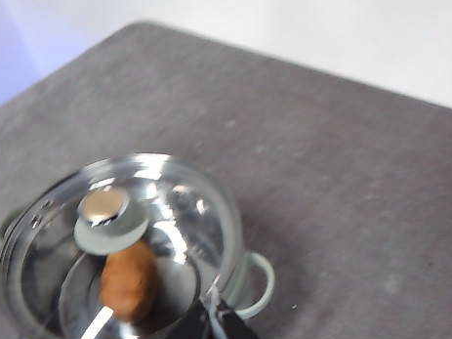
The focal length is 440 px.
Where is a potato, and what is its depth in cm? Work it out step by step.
Pixel: (129, 275)
Edge pixels: (101, 278), (157, 283)
Size in pixels = √((157 - 101)² + (283 - 278)²) = 56 px
Actual size ≈ 5.7 cm
Distance from the camera = focal length × actual size / size in pixels = 440 × 5.7 / 56 = 44.8 cm
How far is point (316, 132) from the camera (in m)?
0.691
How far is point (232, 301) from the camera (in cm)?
39.6
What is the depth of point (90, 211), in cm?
38.4
